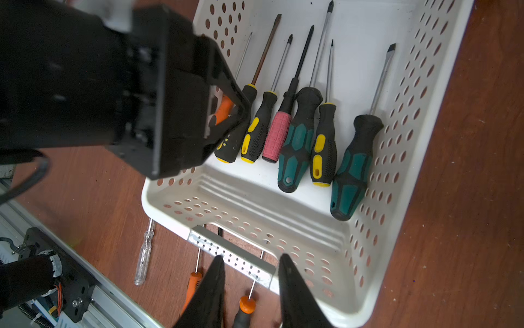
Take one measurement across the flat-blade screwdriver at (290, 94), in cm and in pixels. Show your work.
True size ~ 14.9 cm
Edge pixels: (267, 161), (311, 39)
Apparent size = sqrt((311 - 267)**2 + (161 - 39)**2) = 130 px
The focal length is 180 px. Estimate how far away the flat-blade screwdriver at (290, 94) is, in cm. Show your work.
Distance = focal length * true size / apparent size = 180 * 14.9 / 130 = 20.6 cm
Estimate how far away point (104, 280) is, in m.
0.298
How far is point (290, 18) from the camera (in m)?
0.234
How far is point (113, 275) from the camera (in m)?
0.295
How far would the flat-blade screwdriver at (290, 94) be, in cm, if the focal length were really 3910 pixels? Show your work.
Distance = focal length * true size / apparent size = 3910 * 14.9 / 130 = 448.1 cm
